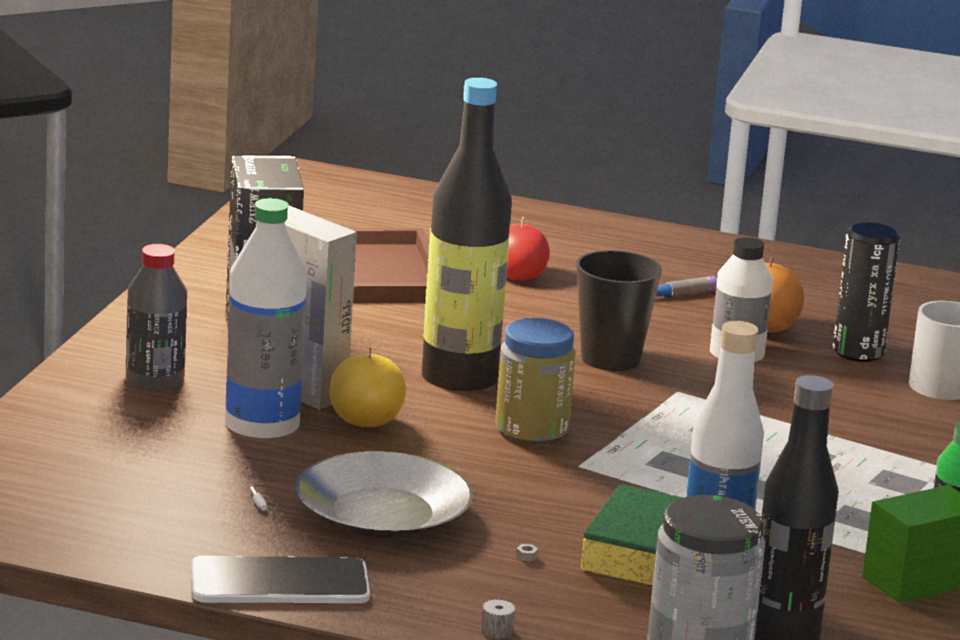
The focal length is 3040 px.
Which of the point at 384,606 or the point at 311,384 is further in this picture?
the point at 311,384

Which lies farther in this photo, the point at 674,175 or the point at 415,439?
the point at 674,175

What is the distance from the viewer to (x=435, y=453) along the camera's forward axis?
280.3 centimetres

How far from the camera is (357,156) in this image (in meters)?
5.654

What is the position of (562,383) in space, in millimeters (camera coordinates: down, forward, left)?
(59, 2816, -77)

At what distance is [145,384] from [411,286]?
0.356 meters

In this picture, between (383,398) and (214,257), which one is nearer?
(383,398)

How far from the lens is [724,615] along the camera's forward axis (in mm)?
2419

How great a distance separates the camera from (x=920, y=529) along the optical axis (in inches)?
101.27

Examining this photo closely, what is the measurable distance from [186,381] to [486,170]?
1.160 ft

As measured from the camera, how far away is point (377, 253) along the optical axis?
324.3 centimetres

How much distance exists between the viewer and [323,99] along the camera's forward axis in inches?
233.90

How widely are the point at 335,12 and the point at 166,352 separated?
3.659m

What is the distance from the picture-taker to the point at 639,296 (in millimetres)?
2968

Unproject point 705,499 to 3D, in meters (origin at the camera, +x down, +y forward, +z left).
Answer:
(0.145, 2.457, -0.183)

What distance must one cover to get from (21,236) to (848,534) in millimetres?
2726

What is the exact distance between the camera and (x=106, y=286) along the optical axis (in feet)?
16.394

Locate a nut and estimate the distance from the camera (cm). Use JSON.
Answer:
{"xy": [527, 552], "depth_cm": 261.4}

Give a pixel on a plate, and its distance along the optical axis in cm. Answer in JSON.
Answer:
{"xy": [384, 492], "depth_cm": 271.2}
